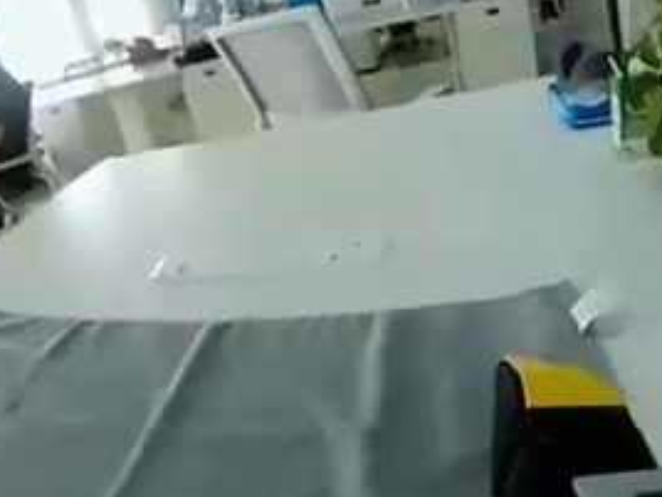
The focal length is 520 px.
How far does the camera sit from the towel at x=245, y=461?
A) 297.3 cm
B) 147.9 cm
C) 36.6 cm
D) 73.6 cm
C
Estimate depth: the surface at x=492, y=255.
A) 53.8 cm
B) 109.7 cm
A
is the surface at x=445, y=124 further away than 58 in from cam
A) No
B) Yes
A
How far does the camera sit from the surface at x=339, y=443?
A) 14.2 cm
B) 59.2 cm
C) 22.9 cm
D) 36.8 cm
D
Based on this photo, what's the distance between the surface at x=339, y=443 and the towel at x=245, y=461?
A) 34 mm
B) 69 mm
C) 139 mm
B
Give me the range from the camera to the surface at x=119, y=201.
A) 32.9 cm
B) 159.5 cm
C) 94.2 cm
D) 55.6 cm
C
